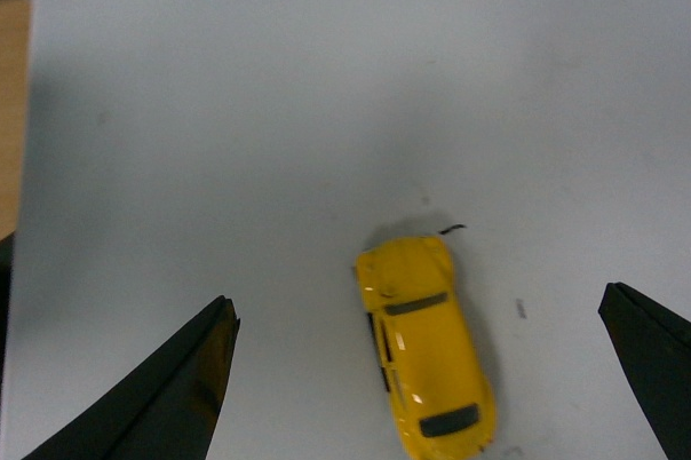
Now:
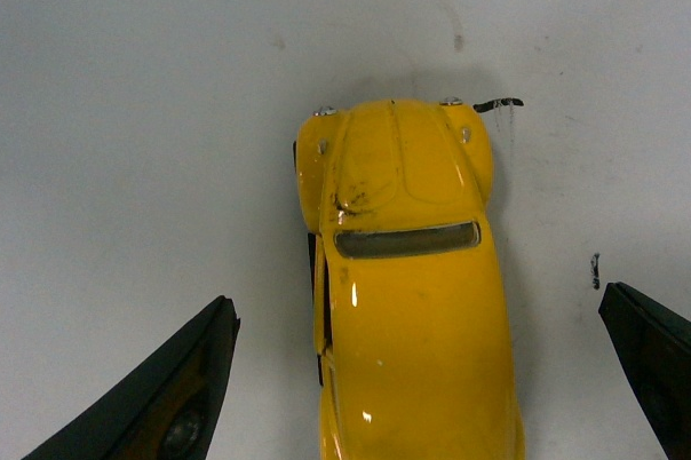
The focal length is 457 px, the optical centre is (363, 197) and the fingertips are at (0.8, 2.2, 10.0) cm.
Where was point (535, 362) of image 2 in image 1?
[497, 362]
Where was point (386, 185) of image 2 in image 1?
[402, 281]
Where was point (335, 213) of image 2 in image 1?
[381, 298]
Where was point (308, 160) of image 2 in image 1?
[363, 275]
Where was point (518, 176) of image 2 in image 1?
[469, 264]
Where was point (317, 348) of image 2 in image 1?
[382, 367]
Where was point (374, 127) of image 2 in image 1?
[392, 254]
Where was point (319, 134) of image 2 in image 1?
[366, 261]
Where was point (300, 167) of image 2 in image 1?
[359, 279]
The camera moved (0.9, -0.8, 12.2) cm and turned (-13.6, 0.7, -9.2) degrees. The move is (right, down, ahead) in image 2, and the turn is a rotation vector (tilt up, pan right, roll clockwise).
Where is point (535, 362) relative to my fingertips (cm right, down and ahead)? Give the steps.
Match in image 1: (497, 362)
Lens distortion: small
Corrected for the turn = (497, 362) rotated by (13.6, -0.7, 9.2) degrees = (465, 264)
Disparity in y = 264 - 362 = -98 px
Pixels from centre = 264 - 197 = 67 px
Depth = (focal length * move down - pixels from centre * move ahead) / disparity = (457 * (-0.8) - 67 * 12.2) / (-98) = (-365.6 - 817.4) / (-98) = -1183 / (-98) = 12.1 cm
Right of the camera = (x - centre x) * depth / focal length = (535 - 363) * 12.1 / 457 = 4.6 cm
Down from the camera = (y - centre y) * depth / focal length = (362 - 197) * 12.1 / 457 = 4.4 cm
Offset = (right, down, depth) - fingertips = (4.6, 4.4, 12.1) - (0.8, 2.2, 10.0) = (3.8, 2.2, 2.1) cm
Between the fingers? no
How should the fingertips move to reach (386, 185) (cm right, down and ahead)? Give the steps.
Match in image 1: (402, 281)
Lens distortion: small
Corrected for the turn = (402, 281) rotated by (13.6, -0.7, 9.2) degrees = (391, 177)
Disparity in y = 177 - 185 = -8 px, too small to triangulate
Estimated depth ≈ 9.9 cm
Right of the camera = (x - centre x) * depth / focal length = (386 - 363) * 9.9 / 457 = 0.5 cm
Down from the camera = (y - centre y) * depth / focal length = (185 - 197) * 9.9 / 457 = -0.3 cm
Offset = (right, down, depth) - fingertips = (0.5, -0.3, 9.9) - (0.8, 2.2, 10.0) = (-0.3, -2.5, -0.1) cm
Between the fingers? no
